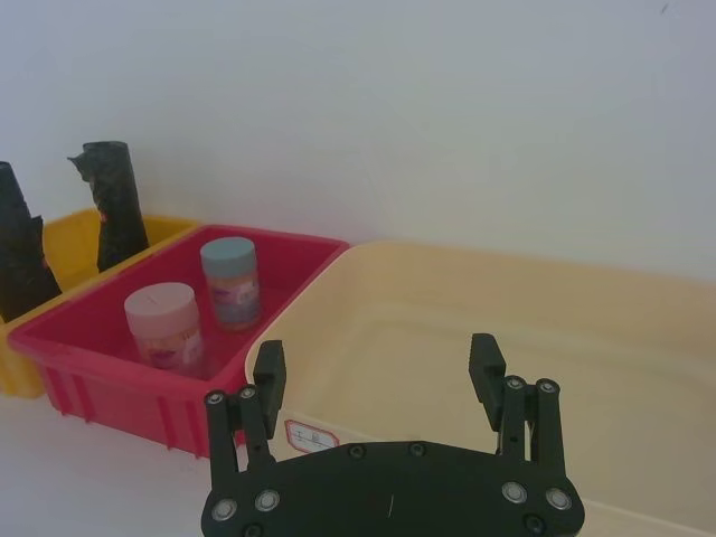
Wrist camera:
Of the two, point (620, 394) and point (330, 112), the one nearest the camera is point (620, 394).
From the look of it, point (331, 434) is 8.7 in from the camera.
The range from the camera to the cream tub at (582, 324) is 15.3 in.
Point (367, 162) sits 16.3 in from the camera.
Depth-wise, point (313, 282) exceeds point (489, 446) by 2.0 in.
